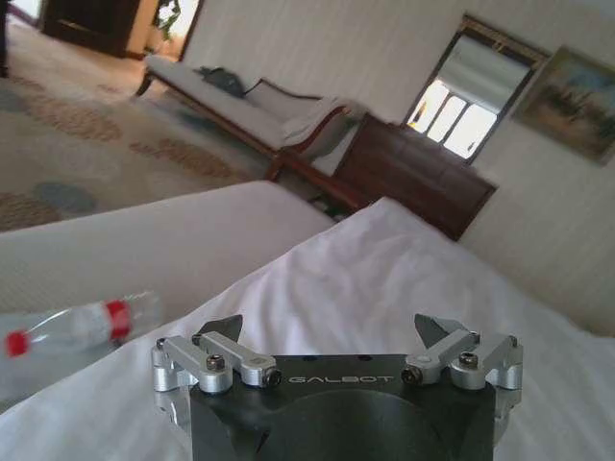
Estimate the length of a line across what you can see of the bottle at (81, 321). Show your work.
True size ≈ 6.1 cm
Edges: (79, 306), (87, 348)
Size in pixels = √((87 − 79)² + (348 − 306)²) = 43 px
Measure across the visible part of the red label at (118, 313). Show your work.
True size ≈ 5.7 cm
Edges: (117, 300), (121, 337)
Size in pixels = √((121 − 117)² + (337 − 300)²) = 37 px
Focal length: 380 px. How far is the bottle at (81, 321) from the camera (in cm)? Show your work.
Distance from the camera = focal length × true size ÷ size in pixels = 380 × 6.1 ÷ 43 = 53.9 cm
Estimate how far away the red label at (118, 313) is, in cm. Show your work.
Distance from the camera = focal length × true size ÷ size in pixels = 380 × 5.7 ÷ 37 = 58.5 cm
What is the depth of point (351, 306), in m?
0.697
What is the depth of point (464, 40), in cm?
309.7
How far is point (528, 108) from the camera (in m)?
3.074
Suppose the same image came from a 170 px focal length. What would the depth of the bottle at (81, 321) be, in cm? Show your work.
Distance from the camera = focal length × true size ÷ size in pixels = 170 × 6.1 ÷ 43 = 24.1 cm
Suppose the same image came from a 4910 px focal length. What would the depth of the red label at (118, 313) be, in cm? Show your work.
Distance from the camera = focal length × true size ÷ size in pixels = 4910 × 5.7 ÷ 37 = 756.4 cm
